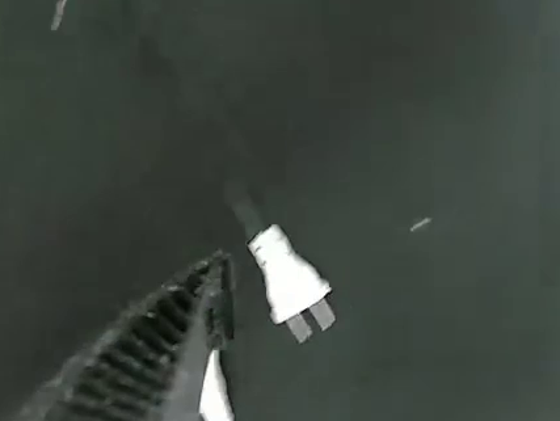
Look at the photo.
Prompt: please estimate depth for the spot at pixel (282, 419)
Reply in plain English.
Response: Looking through the camera, the spot at pixel (282, 419) is about 28.8 centimetres away.

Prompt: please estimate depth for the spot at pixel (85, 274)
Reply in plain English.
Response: Looking through the camera, the spot at pixel (85, 274) is about 24.8 centimetres away.

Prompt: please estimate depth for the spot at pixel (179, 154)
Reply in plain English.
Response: Looking through the camera, the spot at pixel (179, 154) is about 25.1 centimetres away.

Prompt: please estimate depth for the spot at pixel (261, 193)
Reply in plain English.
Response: Looking through the camera, the spot at pixel (261, 193) is about 26.7 centimetres away.

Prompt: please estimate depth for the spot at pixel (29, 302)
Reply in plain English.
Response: Looking through the camera, the spot at pixel (29, 302) is about 24.3 centimetres away.

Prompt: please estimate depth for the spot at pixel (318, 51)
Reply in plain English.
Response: Looking through the camera, the spot at pixel (318, 51) is about 26.3 centimetres away.

